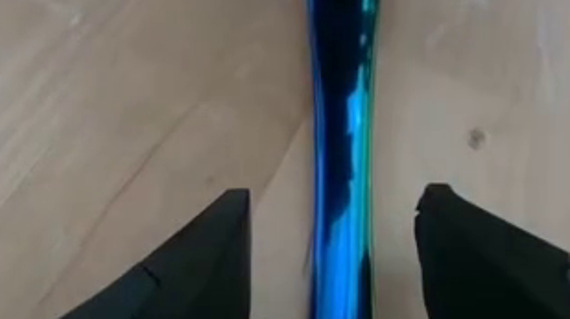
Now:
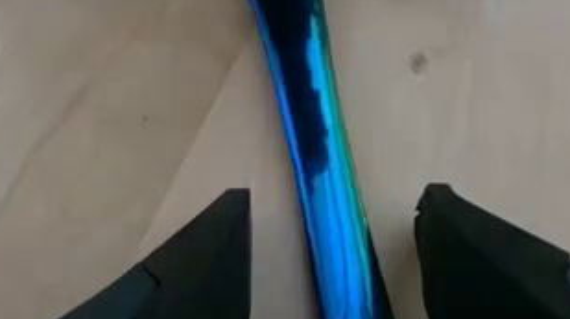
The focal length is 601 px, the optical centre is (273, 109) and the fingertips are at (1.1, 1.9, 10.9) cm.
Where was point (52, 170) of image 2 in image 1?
[122, 227]
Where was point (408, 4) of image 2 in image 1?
[468, 80]
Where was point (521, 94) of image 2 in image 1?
out of view
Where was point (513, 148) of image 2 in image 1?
[568, 230]
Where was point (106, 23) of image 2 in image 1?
[177, 84]
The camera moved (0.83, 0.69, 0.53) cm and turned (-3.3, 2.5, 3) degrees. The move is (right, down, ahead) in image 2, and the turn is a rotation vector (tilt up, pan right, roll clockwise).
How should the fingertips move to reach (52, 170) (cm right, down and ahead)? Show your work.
Same point in image 1: (122, 227)
Lens distortion: small
With the camera's turn undone = (122, 227) rotated by (3.3, -2.5, -3) degrees = (101, 201)
Disparity in x = 101 - 52 = 49 px
Pixels from centre = 101 - 273 = -172 px
Depth = (focal length * move right - pixels from centre * move ahead) / disparity = (601 * 0.83 - (-172) * 0.53) / 49 = (498.83 - (-91.16)) / 49 = 589.99 / 49 = 12.0 cm
Right of the camera = (x - centre x) * depth / focal length = (52 - 273) * 12.0 / 601 = -4.4 cm
Down from the camera = (y - centre y) * depth / focal length = (170 - 109) * 12.0 / 601 = 1.2 cm
From the fingertips = (right, down, depth) - fingertips = (-4.4, 1.2, 12.0) - (1.1, 1.9, 10.9) = (-5.5, -0.7, 1.1) cm
Is that point where the fingertips would close? no
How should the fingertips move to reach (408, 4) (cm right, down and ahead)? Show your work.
Same point in image 1: (468, 80)
Lens distortion: small
With the camera's turn undone = (468, 80) rotated by (3.3, -2.5, -3) degrees = (438, 36)
Disparity in y = 36 - 4 = 32 px
Pixels from centre = 36 - 109 = -73 px
Depth = (focal length * move down - pixels from centre * move ahead) / disparity = (601 * 0.69 - (-73) * 0.53) / 32 = (414.69 - (-38.69)) / 32 = 453.38 / 32 = 14.2 cm
Right of the camera = (x - centre x) * depth / focal length = (408 - 273) * 14.2 / 601 = 3.2 cm
Down from the camera = (y - centre y) * depth / focal length = (4 - 109) * 14.2 / 601 = -2.5 cm
From the fingertips = (right, down, depth) - fingertips = (3.2, -2.5, 14.2) - (1.1, 1.9, 10.9) = (2.1, -4.4, 3.3) cm
Is that point where the fingertips would close? no
